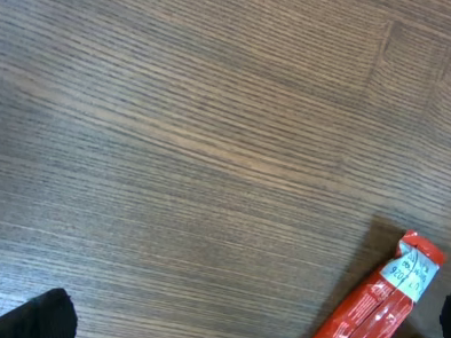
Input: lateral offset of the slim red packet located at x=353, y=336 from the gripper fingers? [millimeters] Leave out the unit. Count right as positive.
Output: 50
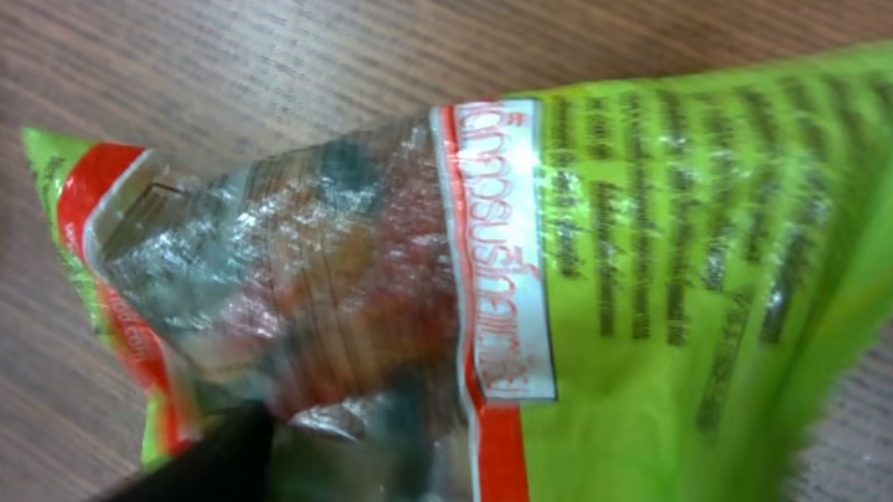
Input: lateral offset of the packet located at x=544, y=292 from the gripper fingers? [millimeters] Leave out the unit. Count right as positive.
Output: 15
